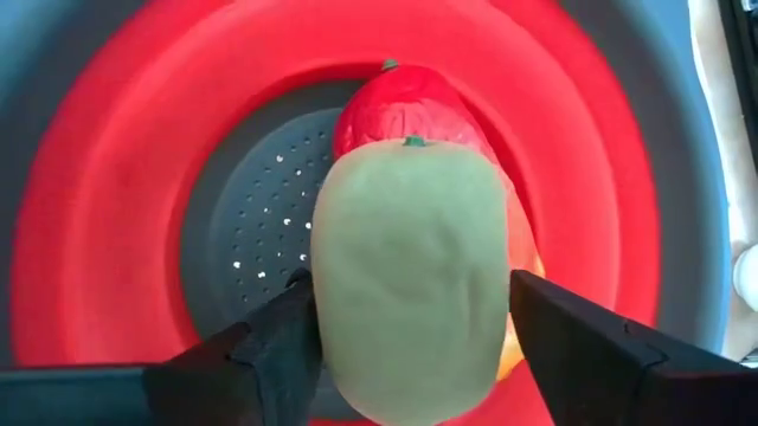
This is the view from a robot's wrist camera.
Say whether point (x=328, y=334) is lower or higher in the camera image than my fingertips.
Lower.

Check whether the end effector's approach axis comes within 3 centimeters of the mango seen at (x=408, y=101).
Nope.

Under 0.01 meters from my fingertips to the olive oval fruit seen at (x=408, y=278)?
Nope.

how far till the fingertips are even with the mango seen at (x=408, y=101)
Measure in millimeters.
Approximately 31 millimeters.

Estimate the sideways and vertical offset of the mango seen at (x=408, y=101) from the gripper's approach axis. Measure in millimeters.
2 millimeters left, 48 millimeters up.

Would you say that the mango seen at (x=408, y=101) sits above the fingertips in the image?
Yep.

